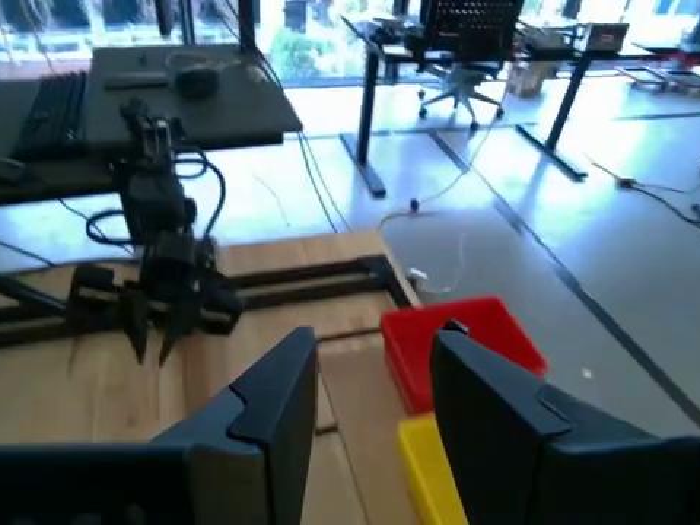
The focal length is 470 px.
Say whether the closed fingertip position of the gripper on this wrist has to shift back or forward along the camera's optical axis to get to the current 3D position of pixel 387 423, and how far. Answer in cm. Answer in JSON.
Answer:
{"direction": "forward", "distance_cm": 40.4}

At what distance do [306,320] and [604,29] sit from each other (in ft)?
8.750

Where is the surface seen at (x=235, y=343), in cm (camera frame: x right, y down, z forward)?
(-18.5, 13.1, 75.6)

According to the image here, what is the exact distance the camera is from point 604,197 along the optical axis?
113.28 inches

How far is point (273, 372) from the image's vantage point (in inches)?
3.08

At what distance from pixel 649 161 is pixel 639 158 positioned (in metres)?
0.065

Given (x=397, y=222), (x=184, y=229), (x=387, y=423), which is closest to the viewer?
(x=387, y=423)

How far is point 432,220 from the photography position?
252.0 centimetres

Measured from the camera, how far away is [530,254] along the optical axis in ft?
7.818

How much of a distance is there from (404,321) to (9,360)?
59.3 cm

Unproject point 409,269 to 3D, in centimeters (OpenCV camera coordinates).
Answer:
(27.2, 3.1, 221.2)

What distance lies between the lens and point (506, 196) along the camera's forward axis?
2.786 m

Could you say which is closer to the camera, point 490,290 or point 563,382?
point 563,382

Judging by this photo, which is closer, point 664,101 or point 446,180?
point 446,180

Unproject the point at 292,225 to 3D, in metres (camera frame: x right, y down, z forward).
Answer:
(-0.293, -0.187, 2.385)

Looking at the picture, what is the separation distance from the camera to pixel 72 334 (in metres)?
0.733

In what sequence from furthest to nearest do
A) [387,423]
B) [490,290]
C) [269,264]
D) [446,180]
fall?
[446,180] > [490,290] > [269,264] > [387,423]

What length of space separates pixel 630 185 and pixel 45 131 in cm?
314.6

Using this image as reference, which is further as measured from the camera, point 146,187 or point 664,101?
point 664,101

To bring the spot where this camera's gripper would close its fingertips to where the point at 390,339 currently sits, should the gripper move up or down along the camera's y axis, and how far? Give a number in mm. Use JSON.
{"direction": "down", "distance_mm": 71}

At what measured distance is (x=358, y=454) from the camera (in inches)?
18.98

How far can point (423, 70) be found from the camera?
2530mm

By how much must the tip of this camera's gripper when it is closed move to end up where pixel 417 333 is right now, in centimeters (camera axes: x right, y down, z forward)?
(7.8, 6.9, 48.5)

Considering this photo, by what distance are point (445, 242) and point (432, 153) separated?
0.934 meters

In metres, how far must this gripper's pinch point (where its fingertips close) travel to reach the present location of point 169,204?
0.491

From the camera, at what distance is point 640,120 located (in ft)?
12.743

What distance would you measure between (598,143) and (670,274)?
144.3 cm
